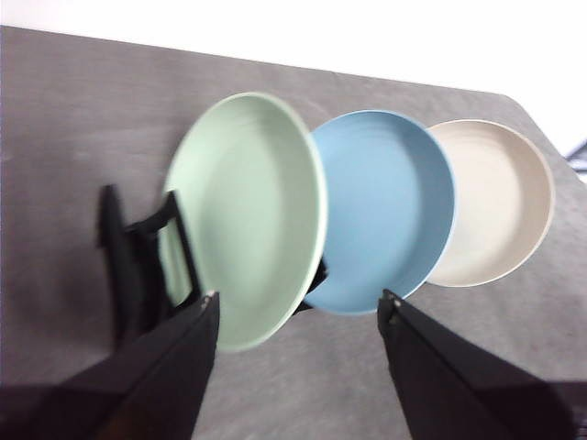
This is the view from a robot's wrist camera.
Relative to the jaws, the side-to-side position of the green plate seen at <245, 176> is 5 cm left.
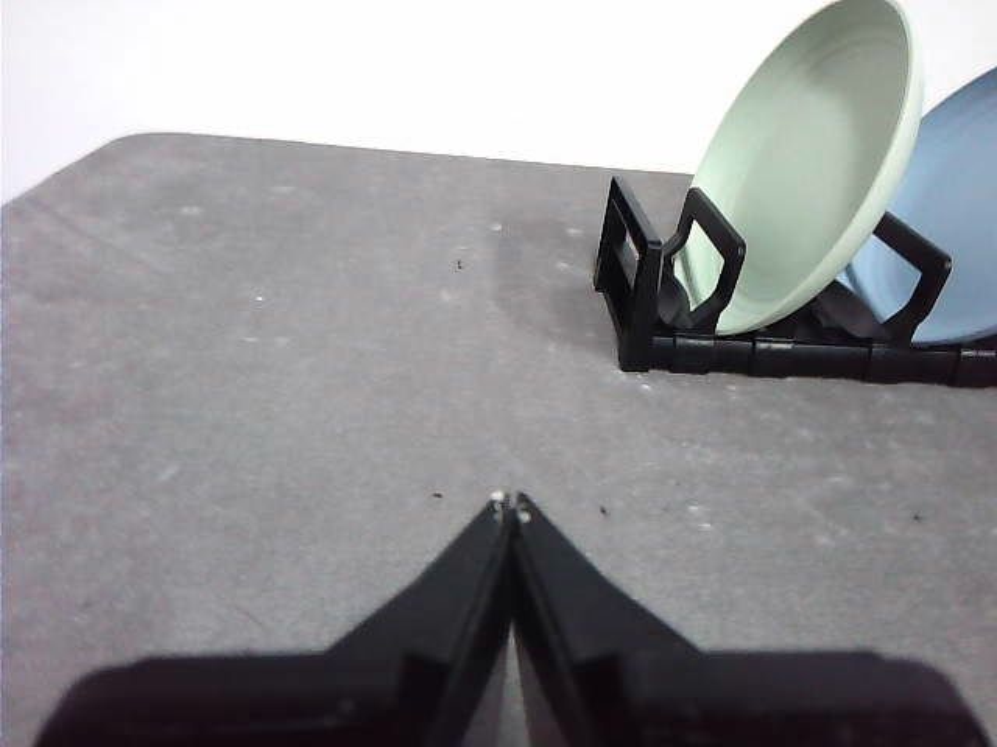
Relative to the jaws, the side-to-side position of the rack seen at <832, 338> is 20 cm right.
